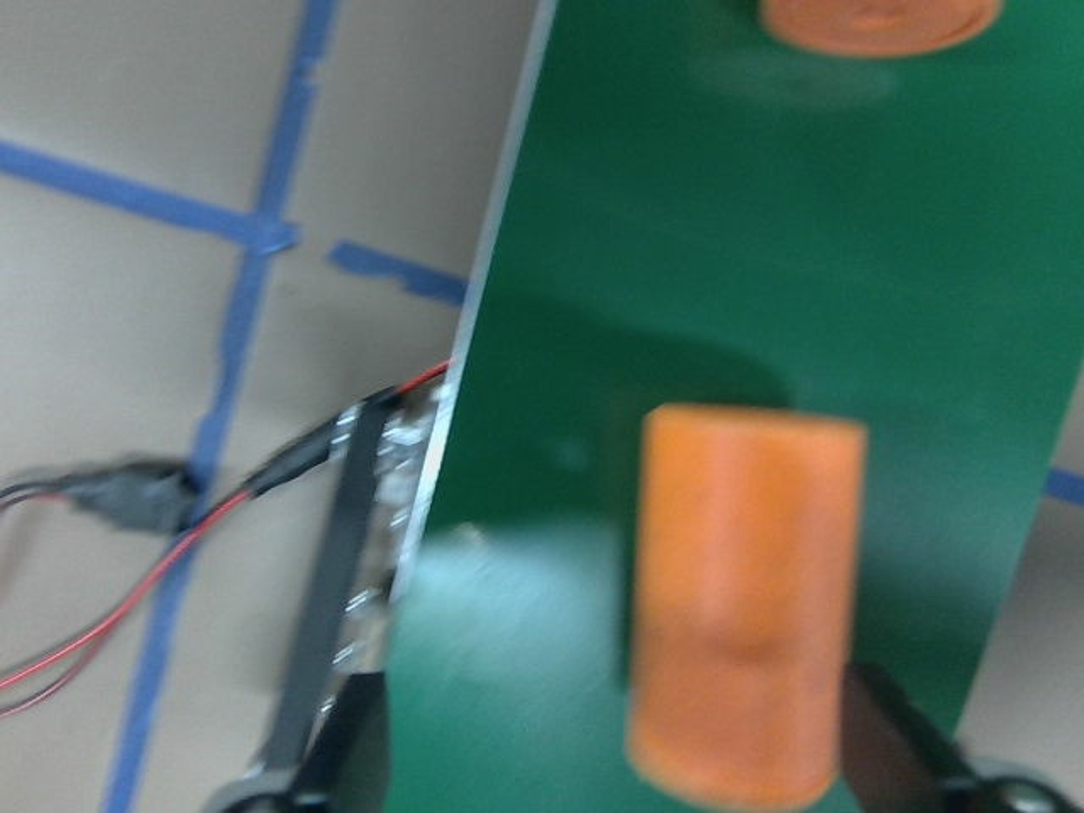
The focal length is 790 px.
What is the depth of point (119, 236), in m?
0.249
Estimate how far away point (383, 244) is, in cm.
25.5
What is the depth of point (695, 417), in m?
0.182
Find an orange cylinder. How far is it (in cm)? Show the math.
Position in the image: (751, 492)
Edges: (636, 600), (848, 616)
Apparent span = sqrt((848 - 636)**2 + (616 - 600)**2) = 213 px
Physical span ~ 4.9 cm
Depth = focal length * physical span / apparent span = 790 * 4.9 / 213 = 18.2 cm
